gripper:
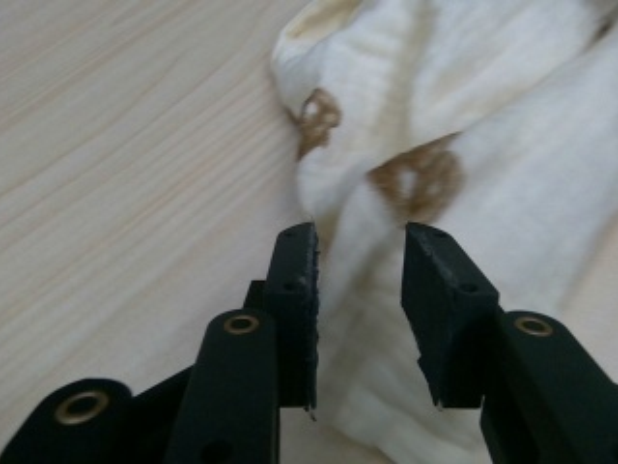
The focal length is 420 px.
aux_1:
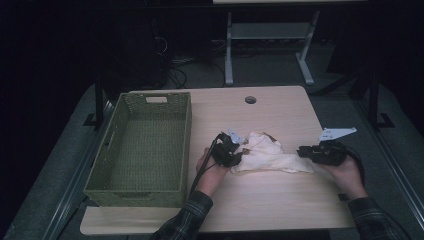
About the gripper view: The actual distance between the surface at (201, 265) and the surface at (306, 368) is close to 9.2 centimetres.
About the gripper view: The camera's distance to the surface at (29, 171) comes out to 18.7 centimetres.
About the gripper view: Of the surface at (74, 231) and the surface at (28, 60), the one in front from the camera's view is the surface at (74, 231).
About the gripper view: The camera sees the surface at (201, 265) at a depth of 15.9 centimetres.
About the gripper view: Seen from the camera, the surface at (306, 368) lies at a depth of 7.7 centimetres.
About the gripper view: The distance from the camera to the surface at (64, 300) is 15.9 centimetres.
